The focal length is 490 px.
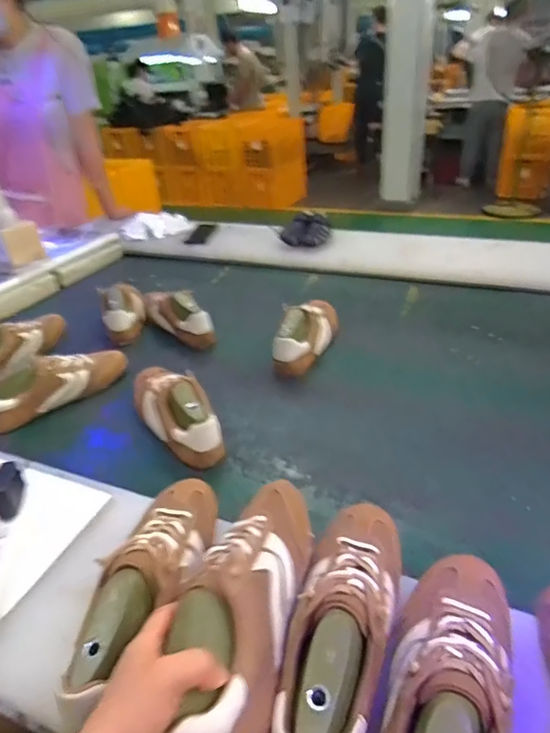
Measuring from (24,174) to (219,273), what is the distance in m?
0.726

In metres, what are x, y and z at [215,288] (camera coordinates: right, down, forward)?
(-0.166, -0.218, 1.380)

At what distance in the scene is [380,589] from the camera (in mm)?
429

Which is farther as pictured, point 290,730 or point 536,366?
point 536,366

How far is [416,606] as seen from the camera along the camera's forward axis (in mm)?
453

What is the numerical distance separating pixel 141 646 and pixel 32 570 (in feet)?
0.763

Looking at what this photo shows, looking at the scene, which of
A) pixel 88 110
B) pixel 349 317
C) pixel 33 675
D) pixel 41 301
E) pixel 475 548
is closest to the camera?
pixel 33 675

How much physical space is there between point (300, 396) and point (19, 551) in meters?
0.501

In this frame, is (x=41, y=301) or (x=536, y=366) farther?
(x=41, y=301)

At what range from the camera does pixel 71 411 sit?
0.892 m

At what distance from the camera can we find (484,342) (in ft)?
3.327

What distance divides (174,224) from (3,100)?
1.914 ft

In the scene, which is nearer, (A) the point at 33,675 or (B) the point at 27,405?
(A) the point at 33,675

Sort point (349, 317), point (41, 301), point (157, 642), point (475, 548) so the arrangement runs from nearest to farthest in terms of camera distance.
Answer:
1. point (157, 642)
2. point (475, 548)
3. point (349, 317)
4. point (41, 301)

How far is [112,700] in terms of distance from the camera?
1.056 ft

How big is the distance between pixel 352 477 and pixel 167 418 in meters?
0.295

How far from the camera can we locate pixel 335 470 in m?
0.721

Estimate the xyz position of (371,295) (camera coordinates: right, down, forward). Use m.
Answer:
(0.241, -0.176, 1.229)

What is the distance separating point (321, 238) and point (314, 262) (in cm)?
10.4

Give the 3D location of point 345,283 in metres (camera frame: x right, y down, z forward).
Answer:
(0.183, -0.215, 1.274)

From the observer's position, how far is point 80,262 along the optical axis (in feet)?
4.683

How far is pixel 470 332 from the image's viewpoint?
109.7 cm

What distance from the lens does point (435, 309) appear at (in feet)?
3.728
